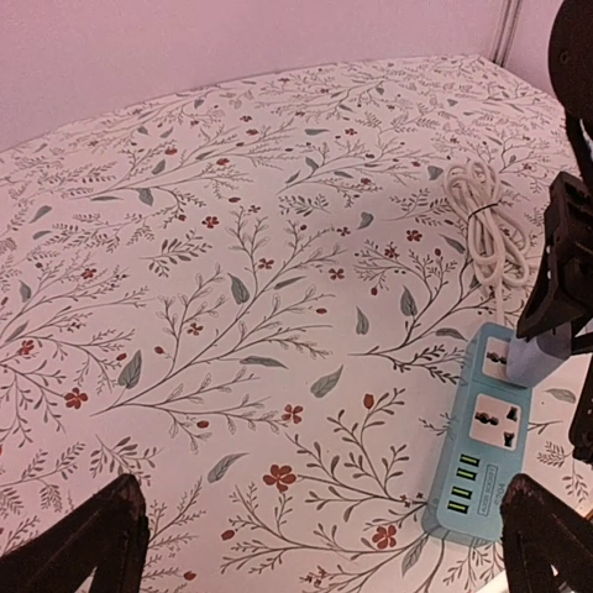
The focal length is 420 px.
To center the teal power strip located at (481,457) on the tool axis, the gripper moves 98 mm to the right and 107 mm down.
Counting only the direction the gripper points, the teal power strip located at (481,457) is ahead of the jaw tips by 108 mm.
